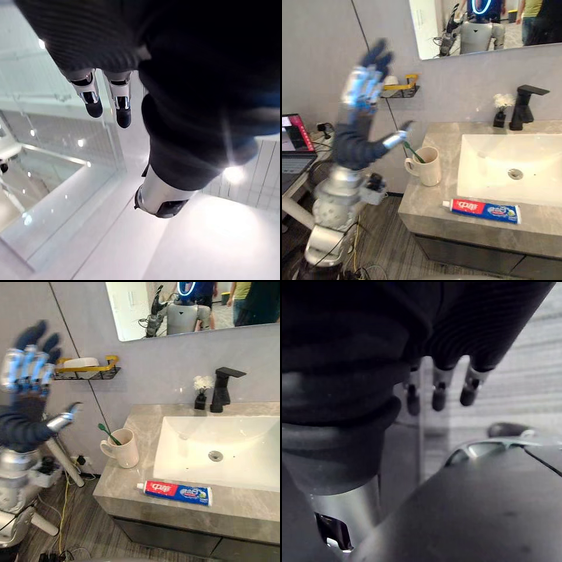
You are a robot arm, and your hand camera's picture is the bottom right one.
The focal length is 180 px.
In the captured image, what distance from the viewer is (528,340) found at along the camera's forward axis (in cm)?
49.8

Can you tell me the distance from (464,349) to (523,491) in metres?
0.086

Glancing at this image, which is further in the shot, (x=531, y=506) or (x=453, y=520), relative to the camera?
(x=531, y=506)

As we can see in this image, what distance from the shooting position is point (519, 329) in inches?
3.39

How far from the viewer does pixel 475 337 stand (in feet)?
0.286

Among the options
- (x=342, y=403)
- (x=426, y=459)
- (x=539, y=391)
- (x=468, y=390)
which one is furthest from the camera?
(x=426, y=459)

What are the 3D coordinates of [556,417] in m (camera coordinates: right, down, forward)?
(0.364, -0.014, 0.461)

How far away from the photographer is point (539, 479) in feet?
0.344

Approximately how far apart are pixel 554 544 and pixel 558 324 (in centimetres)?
61.6

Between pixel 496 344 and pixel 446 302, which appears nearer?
pixel 446 302

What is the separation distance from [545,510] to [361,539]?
0.314 feet

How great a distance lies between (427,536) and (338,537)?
0.060 meters

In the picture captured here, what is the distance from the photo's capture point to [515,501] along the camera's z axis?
0.293 feet

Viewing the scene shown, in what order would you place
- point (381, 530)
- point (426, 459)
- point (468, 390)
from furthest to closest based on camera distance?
point (426, 459) > point (468, 390) > point (381, 530)

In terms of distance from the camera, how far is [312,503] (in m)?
0.083

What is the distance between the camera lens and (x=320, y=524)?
3.50 inches

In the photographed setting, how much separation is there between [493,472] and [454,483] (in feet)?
0.098

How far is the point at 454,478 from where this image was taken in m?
0.113

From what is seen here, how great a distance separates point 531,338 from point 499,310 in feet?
1.788

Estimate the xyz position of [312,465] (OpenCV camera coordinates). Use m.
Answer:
(-0.041, 0.016, 0.067)

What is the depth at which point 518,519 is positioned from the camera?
0.061m

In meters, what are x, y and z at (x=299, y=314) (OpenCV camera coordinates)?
(-0.027, -0.024, 0.042)

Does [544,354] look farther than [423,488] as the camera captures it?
Yes
